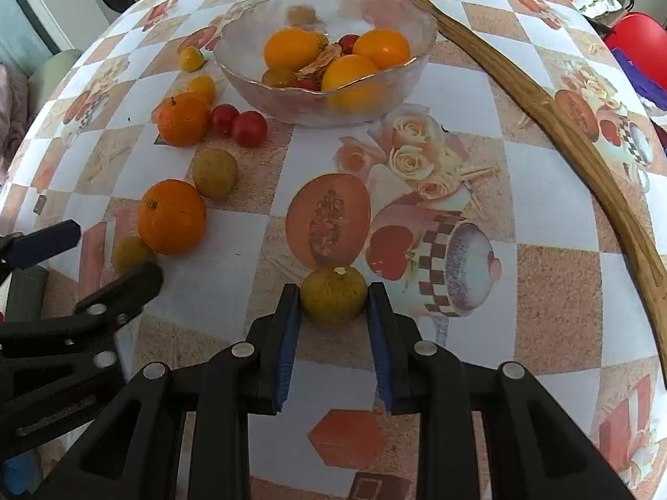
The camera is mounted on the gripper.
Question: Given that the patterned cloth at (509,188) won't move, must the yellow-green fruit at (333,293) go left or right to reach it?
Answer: right

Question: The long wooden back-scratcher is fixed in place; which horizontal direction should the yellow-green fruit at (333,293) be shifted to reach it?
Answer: right

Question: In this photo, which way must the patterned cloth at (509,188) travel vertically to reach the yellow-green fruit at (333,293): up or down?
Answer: down

